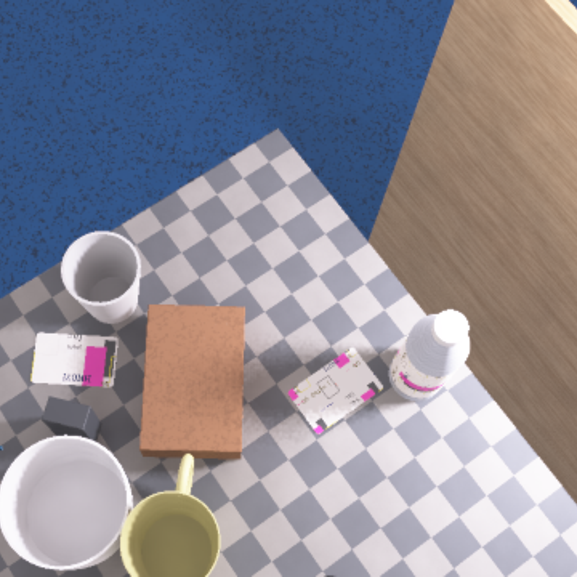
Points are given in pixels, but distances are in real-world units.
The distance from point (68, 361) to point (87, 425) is 11.4 cm.
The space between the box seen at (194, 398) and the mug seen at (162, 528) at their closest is 0.8 cm.
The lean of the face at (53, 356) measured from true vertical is 90 deg.
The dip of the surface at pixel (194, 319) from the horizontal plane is 0 deg.
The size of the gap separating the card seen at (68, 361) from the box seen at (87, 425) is 3.1 cm.
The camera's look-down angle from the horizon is 70 deg.
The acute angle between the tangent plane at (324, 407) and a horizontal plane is 0 deg.
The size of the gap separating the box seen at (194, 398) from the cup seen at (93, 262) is 1.4 cm.
